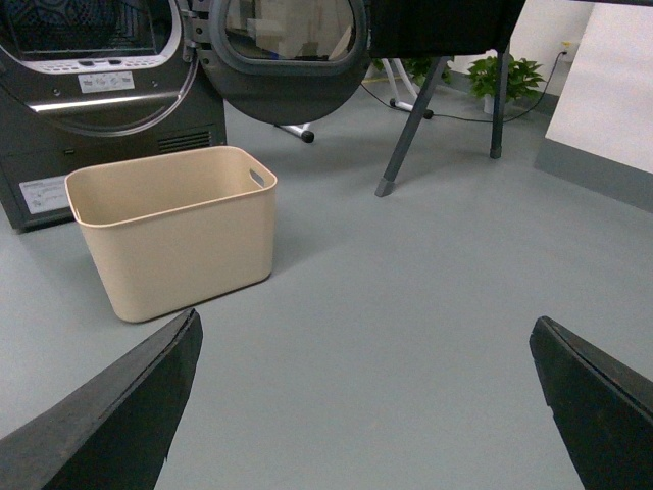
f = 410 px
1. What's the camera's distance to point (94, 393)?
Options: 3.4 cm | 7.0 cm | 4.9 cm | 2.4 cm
7.0 cm
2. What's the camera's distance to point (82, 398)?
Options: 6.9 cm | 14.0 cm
6.9 cm
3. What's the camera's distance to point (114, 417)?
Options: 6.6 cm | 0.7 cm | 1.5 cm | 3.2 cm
6.6 cm
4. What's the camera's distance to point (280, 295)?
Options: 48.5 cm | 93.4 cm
93.4 cm
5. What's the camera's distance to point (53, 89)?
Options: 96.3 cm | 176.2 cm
96.3 cm
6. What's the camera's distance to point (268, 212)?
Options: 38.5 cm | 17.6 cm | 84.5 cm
84.5 cm
